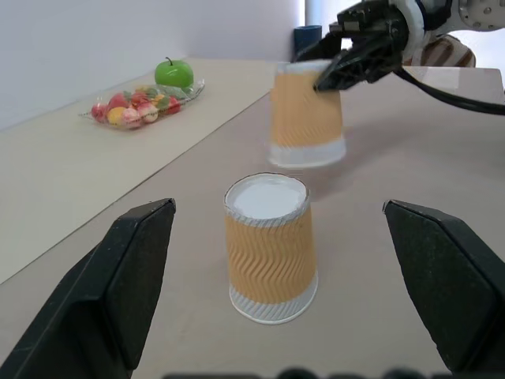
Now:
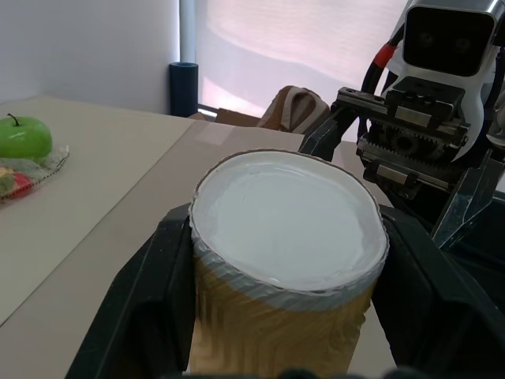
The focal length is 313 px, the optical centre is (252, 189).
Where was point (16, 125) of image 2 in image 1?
[171, 65]
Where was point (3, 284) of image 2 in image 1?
[161, 153]
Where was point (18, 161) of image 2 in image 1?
[171, 89]
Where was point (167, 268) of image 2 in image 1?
on the gripper
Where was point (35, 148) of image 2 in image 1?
[182, 81]
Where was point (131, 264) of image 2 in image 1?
on the gripper
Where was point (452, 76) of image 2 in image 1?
out of view
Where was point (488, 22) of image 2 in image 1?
out of view
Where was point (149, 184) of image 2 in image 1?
[262, 104]
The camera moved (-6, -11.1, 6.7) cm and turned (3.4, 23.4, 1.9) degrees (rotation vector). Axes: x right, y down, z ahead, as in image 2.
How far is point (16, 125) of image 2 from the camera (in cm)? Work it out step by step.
Same point in image 1: (171, 65)
Lens distortion: small
Without the rotation = (171, 65) rotated by (-3.4, -23.4, -1.9) degrees = (8, 67)
Disparity in y = 67 - 125 = -58 px
Pixels from centre = 67 - 189 = -122 px
Depth = (focal length · move down - pixels from centre · move ahead) / disparity = (313 · (-11.1) - (-122) · 6.7) / (-58) = (-3474.3 - (-817.4)) / (-58) = -2656.9 / (-58) = 45.8 cm
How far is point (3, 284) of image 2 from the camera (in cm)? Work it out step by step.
Same point in image 1: (161, 153)
Lens distortion: too large to triangulate
Depth by eye ≈ 29.0 cm
